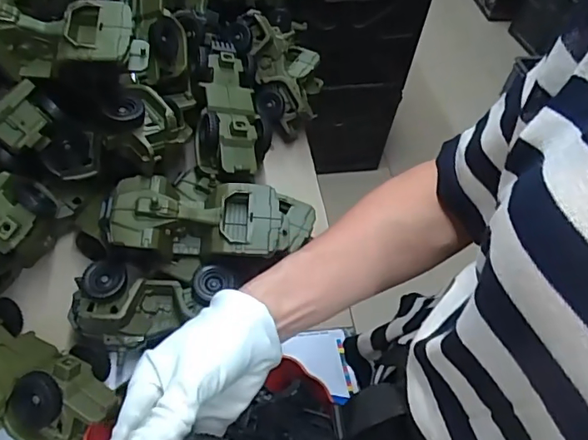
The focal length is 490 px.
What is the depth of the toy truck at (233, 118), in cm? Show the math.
Opposite edges: (228, 43), (218, 173)
True span ≈ 17.1 cm
Apparent span = √((228 - 218)² + (173 - 43)²) = 130 px
Distance from the camera = focal length × true span / apparent span = 490 × 17.1 / 130 = 64.5 cm
